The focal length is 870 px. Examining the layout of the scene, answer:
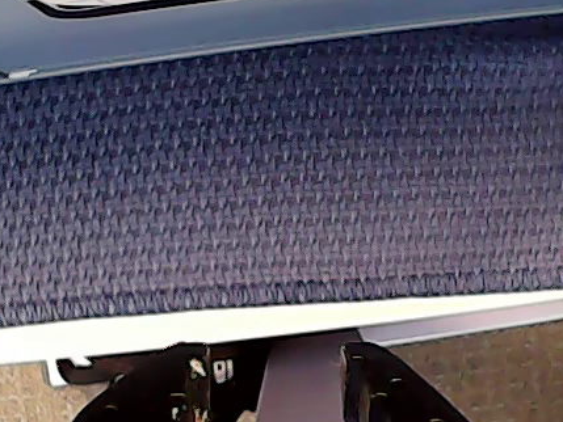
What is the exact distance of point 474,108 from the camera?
23.5 cm

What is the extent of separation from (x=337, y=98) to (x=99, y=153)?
0.220 ft

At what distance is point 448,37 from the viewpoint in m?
0.232

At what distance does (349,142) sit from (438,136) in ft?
0.081

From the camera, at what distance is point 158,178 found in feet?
0.775

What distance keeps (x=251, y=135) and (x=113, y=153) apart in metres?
0.038

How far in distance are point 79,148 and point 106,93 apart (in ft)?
0.056

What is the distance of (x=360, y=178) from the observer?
0.778 ft

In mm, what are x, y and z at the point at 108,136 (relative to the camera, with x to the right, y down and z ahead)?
(-47, -20, 234)

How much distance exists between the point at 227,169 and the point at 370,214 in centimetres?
4.1

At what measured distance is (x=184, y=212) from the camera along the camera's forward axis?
9.36 inches

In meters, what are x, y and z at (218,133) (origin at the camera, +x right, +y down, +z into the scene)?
(-0.017, -0.021, 0.234)

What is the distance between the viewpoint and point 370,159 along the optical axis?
23.6 centimetres

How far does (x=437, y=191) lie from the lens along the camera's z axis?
9.39 inches

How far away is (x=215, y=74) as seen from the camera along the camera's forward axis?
232 millimetres

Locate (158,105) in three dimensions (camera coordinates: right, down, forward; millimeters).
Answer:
(-34, -29, 233)

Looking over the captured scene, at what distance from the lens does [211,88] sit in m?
0.232

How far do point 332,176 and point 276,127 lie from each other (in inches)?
0.80
